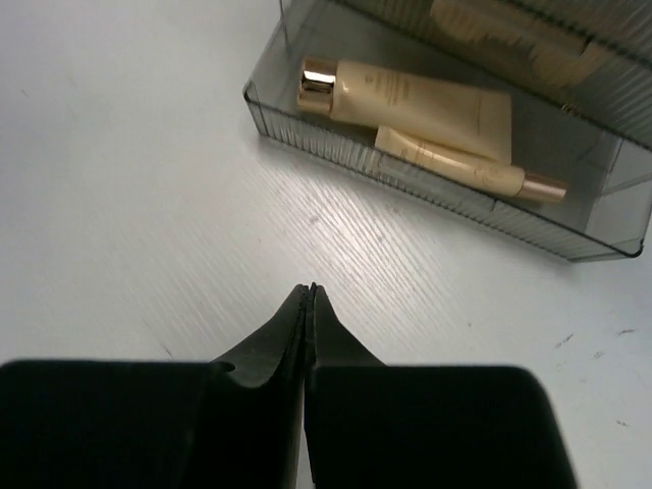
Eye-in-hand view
- Point column 300, row 166 from point column 114, row 307, distance?
(A) 15.6 centimeters (B) 26.1 centimeters (C) 43.8 centimeters (D) 9.3 centimeters
- A
- point column 572, row 80 further than 14 centimeters from cam
(A) No (B) Yes
- B
- Q: distance between point column 572, row 80 and point column 138, row 349?
(A) 53.5 centimeters (B) 29.8 centimeters
- B
- How much distance lies between point column 431, row 187 and point column 519, row 341, point to point?
(A) 6.2 centimeters (B) 3.2 centimeters (C) 23.1 centimeters (D) 11.9 centimeters
- D
- Need depth of point column 202, row 111 from the camera.
(A) 14.2 centimeters (B) 55.7 centimeters (C) 28.1 centimeters (D) 7.2 centimeters
- C
- please estimate depth for point column 114, row 307
(A) 26.3 centimeters (B) 14.0 centimeters
- A
